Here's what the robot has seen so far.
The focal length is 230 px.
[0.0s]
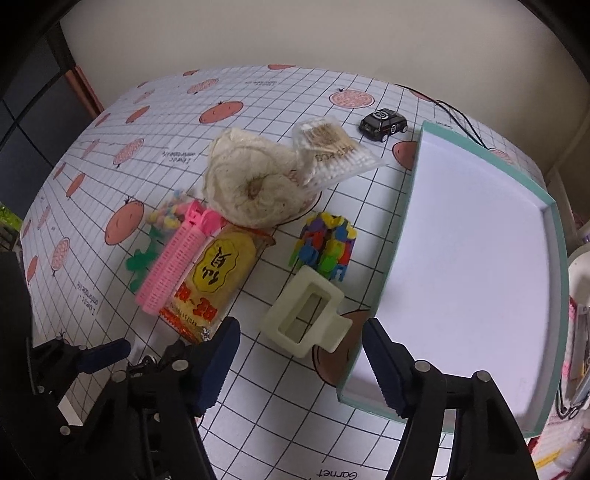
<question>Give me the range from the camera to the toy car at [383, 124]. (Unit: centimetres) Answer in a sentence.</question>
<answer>The estimated depth of the toy car at [383, 124] from the camera is 19.1 cm.</answer>
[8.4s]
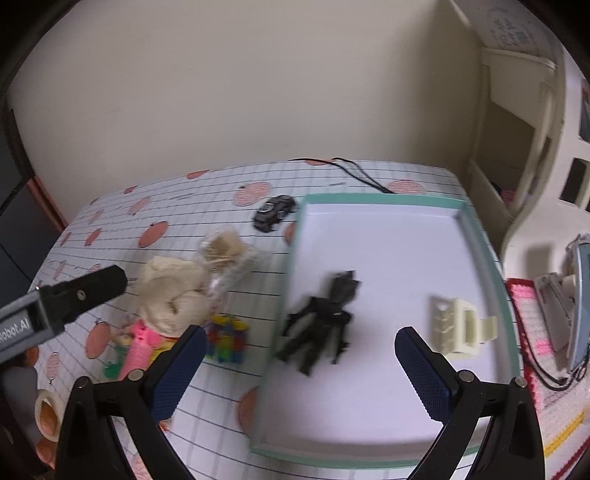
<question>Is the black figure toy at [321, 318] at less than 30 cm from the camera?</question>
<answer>yes</answer>
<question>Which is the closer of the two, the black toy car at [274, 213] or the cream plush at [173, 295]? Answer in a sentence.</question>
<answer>In the depth comparison of the black toy car at [274, 213] and the cream plush at [173, 295], the closer one is the cream plush.</answer>
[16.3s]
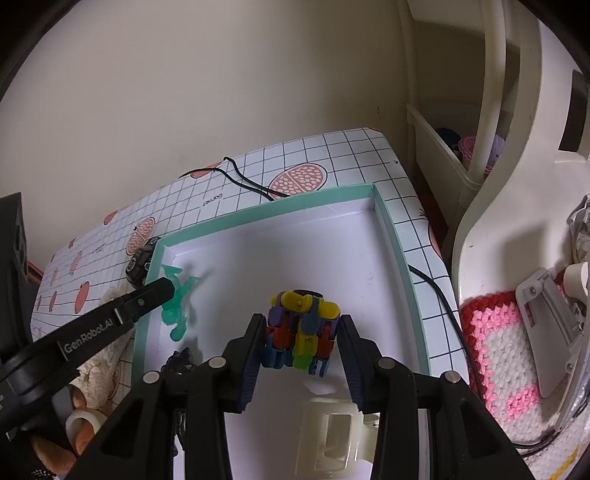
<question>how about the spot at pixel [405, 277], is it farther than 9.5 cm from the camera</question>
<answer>yes</answer>
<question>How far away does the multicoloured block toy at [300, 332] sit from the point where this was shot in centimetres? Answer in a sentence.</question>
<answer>The estimated depth of the multicoloured block toy at [300, 332] from the camera is 10.2 cm.</answer>
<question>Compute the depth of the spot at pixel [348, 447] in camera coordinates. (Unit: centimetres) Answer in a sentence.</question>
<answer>The spot at pixel [348, 447] has a depth from the camera of 8.6 cm.</answer>
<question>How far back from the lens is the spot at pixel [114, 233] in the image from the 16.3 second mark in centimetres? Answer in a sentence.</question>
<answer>Seen from the camera, the spot at pixel [114, 233] in the image from the 16.3 second mark lies at a depth of 31.1 cm.</answer>
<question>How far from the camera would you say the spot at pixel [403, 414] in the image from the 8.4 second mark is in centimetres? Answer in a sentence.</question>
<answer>Relative to the camera, the spot at pixel [403, 414] in the image from the 8.4 second mark sits at a depth of 13.2 cm.</answer>
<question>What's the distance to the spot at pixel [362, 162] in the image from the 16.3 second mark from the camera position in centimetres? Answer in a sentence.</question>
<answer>The camera is separated from the spot at pixel [362, 162] in the image from the 16.3 second mark by 22.2 cm.</answer>
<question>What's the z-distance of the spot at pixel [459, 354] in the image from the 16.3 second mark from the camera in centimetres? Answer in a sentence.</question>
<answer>The camera sees the spot at pixel [459, 354] in the image from the 16.3 second mark at a depth of 11.4 cm.</answer>
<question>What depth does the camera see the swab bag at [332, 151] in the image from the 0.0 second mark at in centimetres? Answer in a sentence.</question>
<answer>In camera coordinates, the swab bag at [332, 151] in the image from the 0.0 second mark has a depth of 17.4 cm.</answer>
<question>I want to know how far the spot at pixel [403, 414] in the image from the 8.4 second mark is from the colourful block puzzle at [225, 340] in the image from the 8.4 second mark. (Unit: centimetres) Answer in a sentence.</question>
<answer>The colourful block puzzle at [225, 340] in the image from the 8.4 second mark lies at a distance from the spot at pixel [403, 414] in the image from the 8.4 second mark of about 15.4 cm.</answer>
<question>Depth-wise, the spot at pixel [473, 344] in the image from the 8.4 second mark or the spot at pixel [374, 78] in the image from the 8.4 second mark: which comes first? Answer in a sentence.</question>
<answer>Of the spot at pixel [473, 344] in the image from the 8.4 second mark and the spot at pixel [374, 78] in the image from the 8.4 second mark, nearest the camera position is the spot at pixel [473, 344] in the image from the 8.4 second mark.</answer>
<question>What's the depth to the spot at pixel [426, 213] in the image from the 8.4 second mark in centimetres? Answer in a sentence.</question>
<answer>The spot at pixel [426, 213] in the image from the 8.4 second mark sits 25.5 cm from the camera.</answer>
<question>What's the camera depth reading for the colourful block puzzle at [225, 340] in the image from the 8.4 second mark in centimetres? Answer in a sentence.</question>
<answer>Along the camera's viewing axis, the colourful block puzzle at [225, 340] in the image from the 8.4 second mark is 16.8 cm out.</answer>
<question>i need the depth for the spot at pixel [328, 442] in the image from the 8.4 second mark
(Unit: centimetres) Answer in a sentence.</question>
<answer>The depth of the spot at pixel [328, 442] in the image from the 8.4 second mark is 12.8 cm.</answer>
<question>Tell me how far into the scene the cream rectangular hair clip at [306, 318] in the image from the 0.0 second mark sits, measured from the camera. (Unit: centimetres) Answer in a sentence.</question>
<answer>The cream rectangular hair clip at [306, 318] in the image from the 0.0 second mark lies at roughly 14.9 cm from the camera.</answer>
